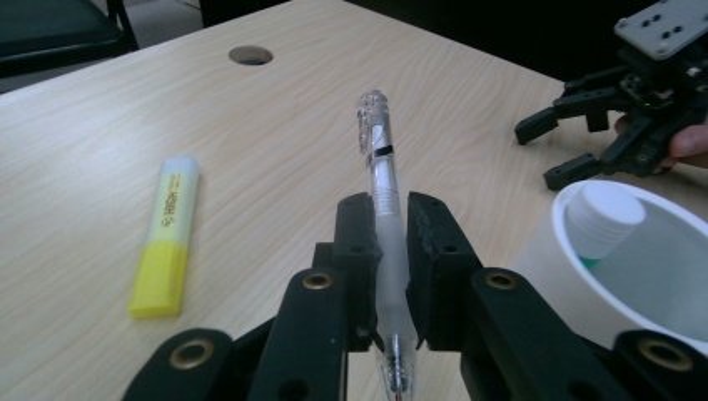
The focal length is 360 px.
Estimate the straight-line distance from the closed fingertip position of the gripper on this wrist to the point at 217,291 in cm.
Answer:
13.9

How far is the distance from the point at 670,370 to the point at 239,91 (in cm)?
36.6

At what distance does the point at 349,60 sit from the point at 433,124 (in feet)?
0.470

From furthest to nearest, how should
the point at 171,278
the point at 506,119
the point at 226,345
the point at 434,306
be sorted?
the point at 506,119, the point at 171,278, the point at 434,306, the point at 226,345

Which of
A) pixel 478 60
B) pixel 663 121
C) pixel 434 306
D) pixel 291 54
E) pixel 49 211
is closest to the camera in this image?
pixel 434 306

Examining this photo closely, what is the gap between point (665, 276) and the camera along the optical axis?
17.8cm

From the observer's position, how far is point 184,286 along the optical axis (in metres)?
0.208

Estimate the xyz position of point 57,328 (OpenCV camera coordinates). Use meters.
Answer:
(-0.151, 0.066, 0.183)

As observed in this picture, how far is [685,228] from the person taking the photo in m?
0.168

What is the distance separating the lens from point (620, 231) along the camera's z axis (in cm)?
14.7

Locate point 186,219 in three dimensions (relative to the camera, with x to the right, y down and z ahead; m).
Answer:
(-0.105, 0.013, 0.228)

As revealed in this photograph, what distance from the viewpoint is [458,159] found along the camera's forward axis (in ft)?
1.083

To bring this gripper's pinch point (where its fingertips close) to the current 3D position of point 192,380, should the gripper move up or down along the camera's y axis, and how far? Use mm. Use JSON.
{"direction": "down", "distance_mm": 19}

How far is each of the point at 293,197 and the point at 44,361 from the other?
0.162 m

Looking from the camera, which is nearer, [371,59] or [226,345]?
[226,345]

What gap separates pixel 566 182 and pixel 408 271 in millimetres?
272

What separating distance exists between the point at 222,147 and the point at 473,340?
26.6cm

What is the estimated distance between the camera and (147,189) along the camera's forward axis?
0.254 m

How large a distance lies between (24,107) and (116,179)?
123 millimetres

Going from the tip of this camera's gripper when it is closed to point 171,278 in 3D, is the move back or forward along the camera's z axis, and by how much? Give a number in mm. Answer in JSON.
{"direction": "forward", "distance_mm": 85}

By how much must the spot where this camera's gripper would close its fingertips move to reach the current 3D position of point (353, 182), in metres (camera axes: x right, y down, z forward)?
(-0.010, -0.020, 0.176)

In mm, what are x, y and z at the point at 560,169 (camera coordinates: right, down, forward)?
(175, -26, 303)

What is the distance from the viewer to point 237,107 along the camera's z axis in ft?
1.103

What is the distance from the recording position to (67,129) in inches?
11.14

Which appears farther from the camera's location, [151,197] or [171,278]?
[151,197]

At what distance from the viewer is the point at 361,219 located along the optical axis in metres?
0.090

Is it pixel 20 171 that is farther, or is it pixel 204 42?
pixel 204 42
